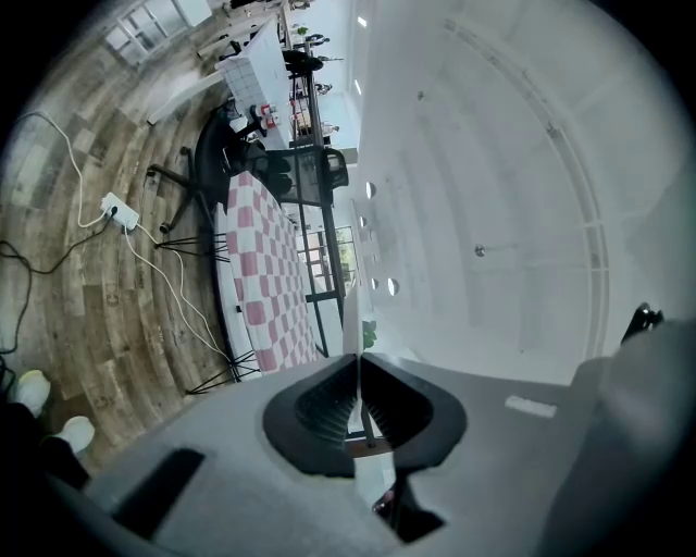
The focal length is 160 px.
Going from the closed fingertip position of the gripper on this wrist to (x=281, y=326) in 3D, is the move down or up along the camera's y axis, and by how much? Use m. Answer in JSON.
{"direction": "down", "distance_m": 0.172}

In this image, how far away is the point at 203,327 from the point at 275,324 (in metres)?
0.885

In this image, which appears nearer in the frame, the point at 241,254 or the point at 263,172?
the point at 241,254

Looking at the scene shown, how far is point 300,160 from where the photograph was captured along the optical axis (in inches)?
42.39

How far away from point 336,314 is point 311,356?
1.305 feet

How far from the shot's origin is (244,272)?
21.95 inches

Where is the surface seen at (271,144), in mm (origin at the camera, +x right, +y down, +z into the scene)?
(-614, -1031, 980)

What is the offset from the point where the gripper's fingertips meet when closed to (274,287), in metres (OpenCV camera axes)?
(-0.361, -0.009, 0.604)

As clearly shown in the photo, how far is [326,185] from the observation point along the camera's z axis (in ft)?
3.714

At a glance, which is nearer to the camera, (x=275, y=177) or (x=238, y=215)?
(x=238, y=215)

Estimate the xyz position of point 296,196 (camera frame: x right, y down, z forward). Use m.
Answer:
(-0.398, -0.594, 1.085)

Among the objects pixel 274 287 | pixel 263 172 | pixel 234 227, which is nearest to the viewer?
pixel 234 227

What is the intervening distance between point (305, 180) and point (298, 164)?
14.7 centimetres

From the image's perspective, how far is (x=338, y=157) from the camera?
112.9 centimetres

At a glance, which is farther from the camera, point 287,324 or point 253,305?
point 287,324

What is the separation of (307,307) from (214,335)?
825 mm

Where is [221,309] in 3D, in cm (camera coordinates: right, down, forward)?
(-110.7, 26.8, 117.5)

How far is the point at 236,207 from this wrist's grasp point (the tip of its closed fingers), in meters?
0.729

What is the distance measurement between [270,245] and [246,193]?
0.261 m

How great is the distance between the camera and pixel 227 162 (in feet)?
2.405

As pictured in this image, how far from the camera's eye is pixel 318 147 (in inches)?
43.26

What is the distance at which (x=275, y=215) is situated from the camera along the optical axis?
84.1 cm

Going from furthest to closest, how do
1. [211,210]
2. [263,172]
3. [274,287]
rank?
[211,210] → [263,172] → [274,287]

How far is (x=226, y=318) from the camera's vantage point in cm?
118.4

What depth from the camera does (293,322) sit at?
2.843ft

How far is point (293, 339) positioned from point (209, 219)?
1.164 meters
